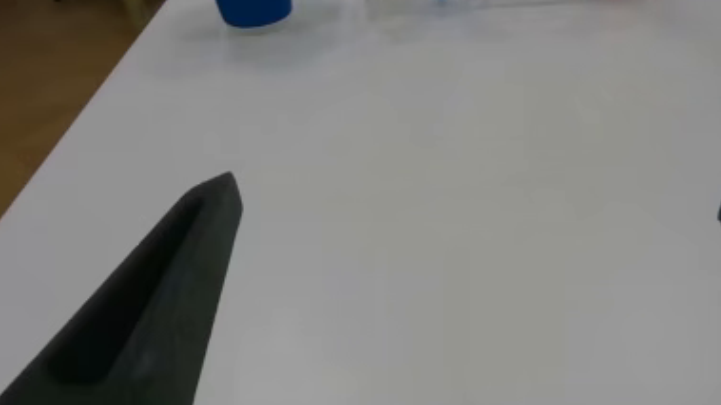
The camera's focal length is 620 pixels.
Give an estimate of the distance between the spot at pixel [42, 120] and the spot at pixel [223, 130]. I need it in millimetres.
Approximately 1761 millimetres.
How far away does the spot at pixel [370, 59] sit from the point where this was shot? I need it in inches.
The camera is 18.4 inches from the spot at pixel [370, 59].
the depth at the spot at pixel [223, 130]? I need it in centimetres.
The camera is 41.8 centimetres from the spot at pixel [223, 130].
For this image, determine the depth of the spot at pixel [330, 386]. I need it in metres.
Approximately 0.258 metres.
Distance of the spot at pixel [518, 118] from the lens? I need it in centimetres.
38.8 centimetres, roughly.
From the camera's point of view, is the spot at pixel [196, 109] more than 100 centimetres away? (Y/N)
N
